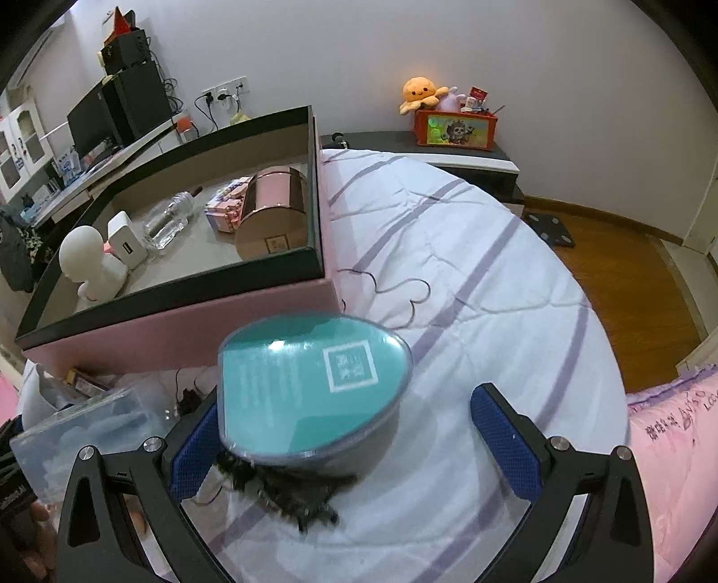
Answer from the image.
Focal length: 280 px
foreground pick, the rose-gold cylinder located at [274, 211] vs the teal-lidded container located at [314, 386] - the teal-lidded container
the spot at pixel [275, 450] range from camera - 7.4 cm
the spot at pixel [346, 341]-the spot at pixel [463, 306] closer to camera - the spot at pixel [346, 341]
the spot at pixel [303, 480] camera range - 8.8 cm
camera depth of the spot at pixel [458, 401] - 10.6 cm
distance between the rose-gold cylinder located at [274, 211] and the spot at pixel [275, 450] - 10.4 cm
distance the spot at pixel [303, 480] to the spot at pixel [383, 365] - 5.4 cm
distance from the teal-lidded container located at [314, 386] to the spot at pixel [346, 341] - 1.9 cm
